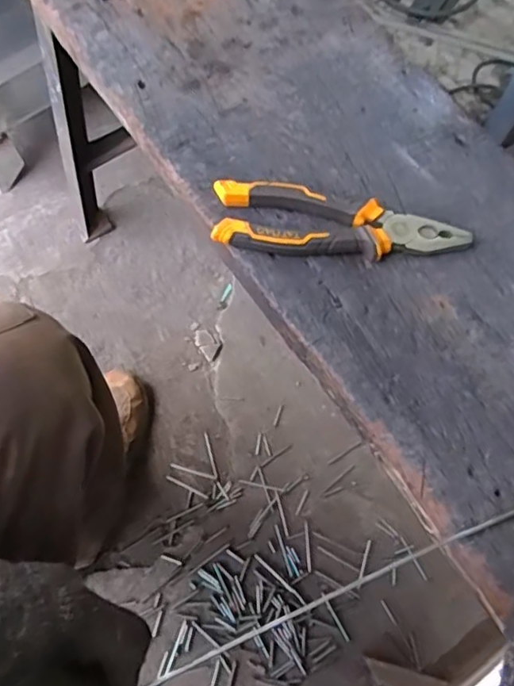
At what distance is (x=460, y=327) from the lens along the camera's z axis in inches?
16.66

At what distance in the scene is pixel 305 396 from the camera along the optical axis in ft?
2.694

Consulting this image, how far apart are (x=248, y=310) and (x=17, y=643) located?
0.627 metres

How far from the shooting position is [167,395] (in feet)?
2.688

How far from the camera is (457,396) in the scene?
404 mm

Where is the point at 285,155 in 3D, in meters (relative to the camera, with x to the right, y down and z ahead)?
(0.024, -0.156, 0.475)

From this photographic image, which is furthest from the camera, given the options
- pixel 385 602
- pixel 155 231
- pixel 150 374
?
pixel 155 231

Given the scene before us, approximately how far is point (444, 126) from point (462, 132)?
1.6cm

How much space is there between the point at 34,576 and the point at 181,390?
520mm

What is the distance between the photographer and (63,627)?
0.291 m

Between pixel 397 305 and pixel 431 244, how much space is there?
0.177 feet

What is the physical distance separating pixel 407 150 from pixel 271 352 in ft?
1.371

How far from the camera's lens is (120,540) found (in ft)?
2.450

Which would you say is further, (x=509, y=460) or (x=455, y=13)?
(x=455, y=13)

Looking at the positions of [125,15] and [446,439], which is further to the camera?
[125,15]

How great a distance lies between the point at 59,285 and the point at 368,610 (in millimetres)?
636

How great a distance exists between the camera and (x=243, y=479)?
777mm

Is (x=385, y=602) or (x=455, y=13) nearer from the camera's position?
(x=385, y=602)

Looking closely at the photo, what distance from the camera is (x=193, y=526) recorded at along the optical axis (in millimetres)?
756

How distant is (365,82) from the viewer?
503 millimetres

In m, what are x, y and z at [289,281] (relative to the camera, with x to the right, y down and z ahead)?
(0.024, -0.046, 0.430)

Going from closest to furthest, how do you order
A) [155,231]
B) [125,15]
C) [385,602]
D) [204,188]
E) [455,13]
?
[204,188] < [125,15] < [385,602] < [155,231] < [455,13]

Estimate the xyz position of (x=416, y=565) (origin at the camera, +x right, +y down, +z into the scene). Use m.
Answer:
(0.210, 0.293, 0.746)
